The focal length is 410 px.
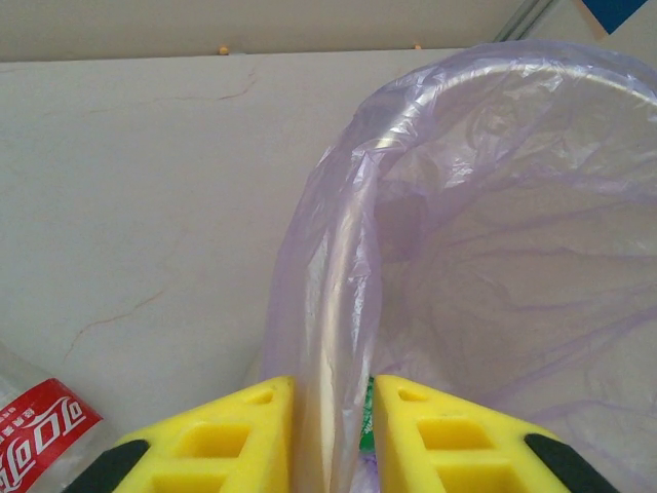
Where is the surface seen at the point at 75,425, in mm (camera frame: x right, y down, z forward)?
(-161, 114, 254)

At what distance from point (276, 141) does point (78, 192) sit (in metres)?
0.21

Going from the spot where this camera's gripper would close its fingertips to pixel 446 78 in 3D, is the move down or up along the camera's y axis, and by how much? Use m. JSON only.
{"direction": "up", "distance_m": 0.089}

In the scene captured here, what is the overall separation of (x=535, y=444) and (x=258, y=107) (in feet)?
1.59

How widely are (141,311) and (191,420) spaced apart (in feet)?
1.03

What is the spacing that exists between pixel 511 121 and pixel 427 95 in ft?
0.19

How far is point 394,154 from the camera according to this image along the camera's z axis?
11.5 cm

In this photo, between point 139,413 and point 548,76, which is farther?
point 139,413

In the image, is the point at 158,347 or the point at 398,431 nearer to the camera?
the point at 398,431

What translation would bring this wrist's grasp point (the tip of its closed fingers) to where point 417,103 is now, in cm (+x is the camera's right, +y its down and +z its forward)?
(2.5, -7.8, 2.9)

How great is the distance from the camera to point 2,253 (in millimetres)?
332

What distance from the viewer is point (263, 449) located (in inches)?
2.43

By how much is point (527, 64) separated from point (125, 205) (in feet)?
1.18

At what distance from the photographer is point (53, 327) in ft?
1.06

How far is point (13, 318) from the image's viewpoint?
12.44 inches

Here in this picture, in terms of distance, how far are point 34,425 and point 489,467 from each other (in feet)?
0.93

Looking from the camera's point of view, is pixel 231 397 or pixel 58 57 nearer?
pixel 231 397

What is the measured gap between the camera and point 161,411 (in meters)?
0.32

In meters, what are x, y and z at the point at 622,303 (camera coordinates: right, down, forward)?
(0.165, 0.032, 0.224)

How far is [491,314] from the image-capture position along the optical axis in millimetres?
272

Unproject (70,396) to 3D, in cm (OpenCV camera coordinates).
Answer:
(-17.4, 10.1, 26.8)

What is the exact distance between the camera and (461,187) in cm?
19.8

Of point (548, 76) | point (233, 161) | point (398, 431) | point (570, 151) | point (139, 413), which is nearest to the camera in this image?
point (398, 431)

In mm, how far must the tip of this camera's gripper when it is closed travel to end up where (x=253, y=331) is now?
295

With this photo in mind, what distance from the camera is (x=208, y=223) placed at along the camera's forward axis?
1.329 ft

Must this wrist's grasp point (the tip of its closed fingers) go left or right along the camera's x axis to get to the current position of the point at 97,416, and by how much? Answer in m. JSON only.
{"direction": "left", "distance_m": 0.159}

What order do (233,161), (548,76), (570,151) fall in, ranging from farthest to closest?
(233,161)
(570,151)
(548,76)
